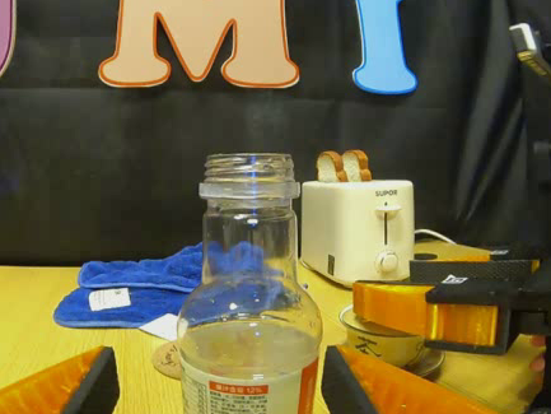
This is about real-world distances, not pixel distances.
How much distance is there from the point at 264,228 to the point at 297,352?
0.178ft

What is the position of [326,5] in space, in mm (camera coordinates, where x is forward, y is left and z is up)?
(661, -105, 414)

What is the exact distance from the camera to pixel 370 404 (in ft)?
0.37

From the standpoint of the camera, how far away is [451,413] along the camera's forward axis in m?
0.10

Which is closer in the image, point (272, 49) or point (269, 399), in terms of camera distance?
point (269, 399)

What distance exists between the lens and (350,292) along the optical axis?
1.721 feet

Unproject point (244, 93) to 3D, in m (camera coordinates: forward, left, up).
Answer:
(0.636, 0.047, 0.209)

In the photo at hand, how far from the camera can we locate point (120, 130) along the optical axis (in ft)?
1.91

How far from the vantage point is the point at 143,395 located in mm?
269

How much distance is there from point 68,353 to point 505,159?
34.37 inches

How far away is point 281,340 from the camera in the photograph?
14.3cm

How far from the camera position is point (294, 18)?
64.7 cm

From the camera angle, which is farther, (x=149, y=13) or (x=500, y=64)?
(x=500, y=64)

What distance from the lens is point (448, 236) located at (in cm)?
81.1

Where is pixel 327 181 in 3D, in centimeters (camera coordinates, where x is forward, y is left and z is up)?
(60.2, -7.8, 4.2)

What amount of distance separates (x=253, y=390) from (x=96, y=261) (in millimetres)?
495

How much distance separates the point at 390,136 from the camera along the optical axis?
2.435 feet

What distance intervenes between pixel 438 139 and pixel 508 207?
24.1cm

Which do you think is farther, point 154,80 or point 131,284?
point 154,80

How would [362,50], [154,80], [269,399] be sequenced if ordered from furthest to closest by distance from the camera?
[362,50] > [154,80] > [269,399]

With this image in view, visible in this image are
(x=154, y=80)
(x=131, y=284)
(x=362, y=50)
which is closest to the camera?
(x=131, y=284)

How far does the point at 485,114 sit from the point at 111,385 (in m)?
0.87

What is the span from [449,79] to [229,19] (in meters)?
0.47
